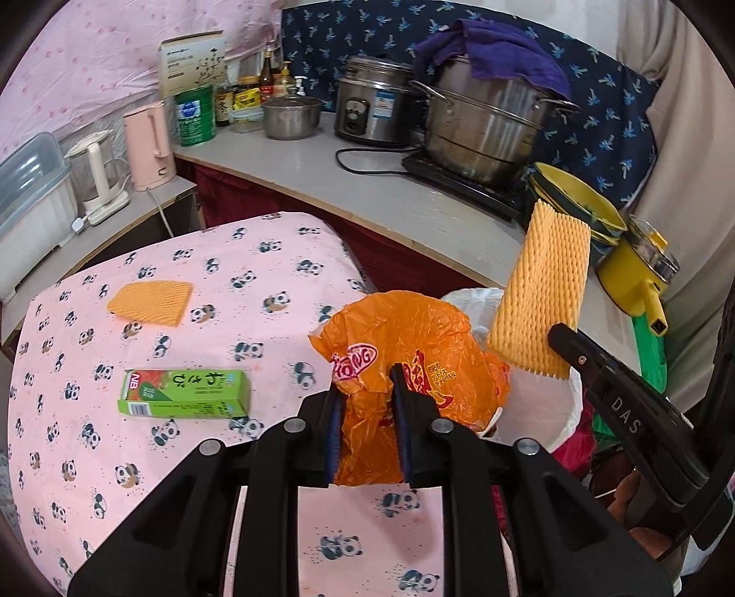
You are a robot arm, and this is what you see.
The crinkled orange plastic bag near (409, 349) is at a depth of 0.136 m.
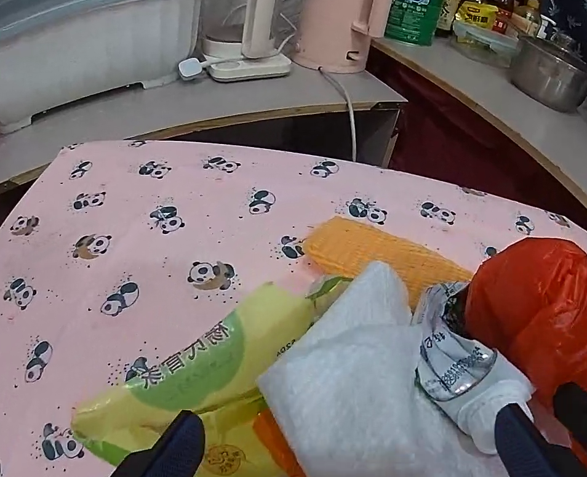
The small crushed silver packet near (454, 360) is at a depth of 0.142 m.
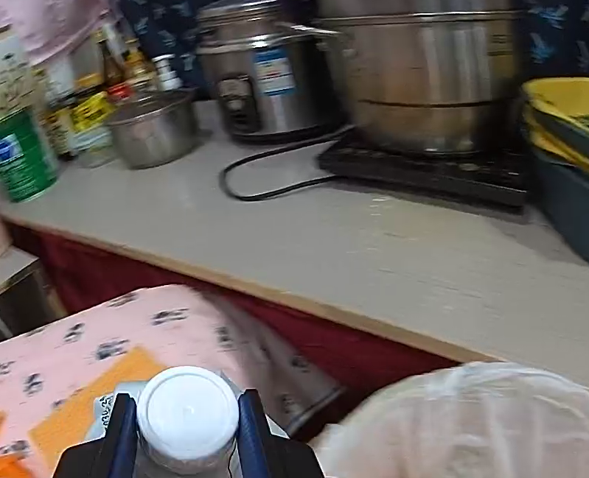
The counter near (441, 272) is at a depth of 0.428 m.
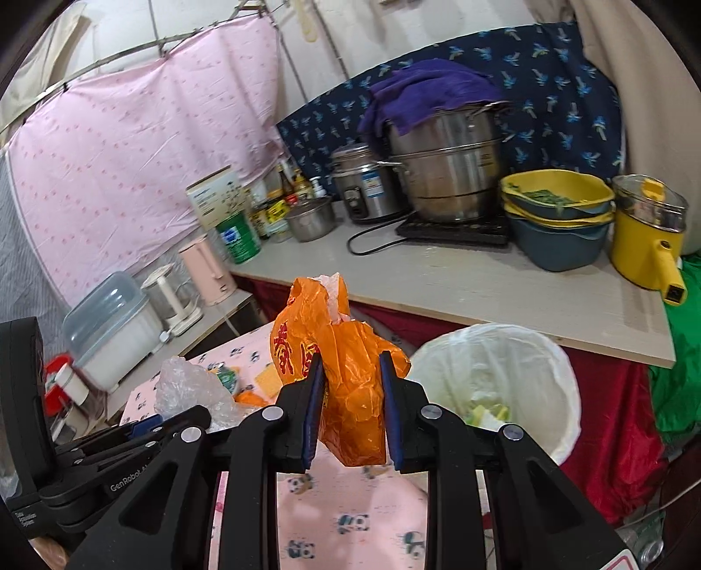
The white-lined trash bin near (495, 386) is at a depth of 0.399 m.
